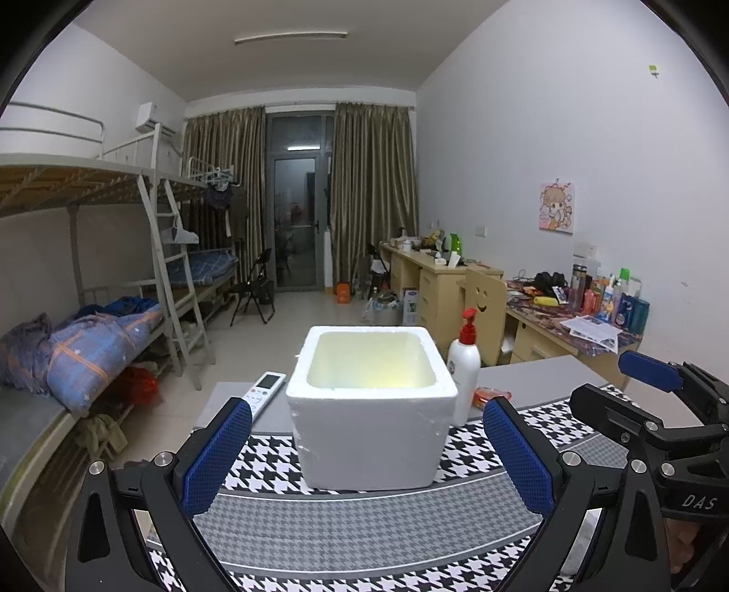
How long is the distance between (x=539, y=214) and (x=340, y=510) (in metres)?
1.867

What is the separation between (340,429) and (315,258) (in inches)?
150.33

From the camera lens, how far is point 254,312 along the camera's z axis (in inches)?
122.60

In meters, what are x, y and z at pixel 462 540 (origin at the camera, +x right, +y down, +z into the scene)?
(0.111, 0.259, 0.234)

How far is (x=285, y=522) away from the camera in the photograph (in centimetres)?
26.0

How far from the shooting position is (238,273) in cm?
355.0

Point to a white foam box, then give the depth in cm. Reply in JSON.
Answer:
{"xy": [372, 410], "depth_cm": 26.4}

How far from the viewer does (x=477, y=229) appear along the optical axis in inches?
89.28

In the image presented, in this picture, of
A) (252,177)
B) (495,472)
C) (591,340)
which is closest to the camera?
(495,472)

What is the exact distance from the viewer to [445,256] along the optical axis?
2.216 meters

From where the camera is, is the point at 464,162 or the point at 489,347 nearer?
the point at 489,347

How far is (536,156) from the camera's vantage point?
136.9cm

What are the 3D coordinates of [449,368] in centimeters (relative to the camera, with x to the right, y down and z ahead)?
(13.4, 8.3, 43.4)

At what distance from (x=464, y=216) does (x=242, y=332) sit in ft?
8.032

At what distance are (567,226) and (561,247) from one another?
13.8 centimetres

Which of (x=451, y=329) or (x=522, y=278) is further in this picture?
(x=451, y=329)

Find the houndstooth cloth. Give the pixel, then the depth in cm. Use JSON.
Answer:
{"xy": [365, 524], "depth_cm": 26.6}

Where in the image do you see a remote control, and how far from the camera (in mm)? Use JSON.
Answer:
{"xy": [264, 392], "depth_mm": 487}

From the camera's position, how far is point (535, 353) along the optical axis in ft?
3.095

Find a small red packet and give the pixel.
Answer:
(490, 395)

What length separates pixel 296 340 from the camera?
246.8 cm
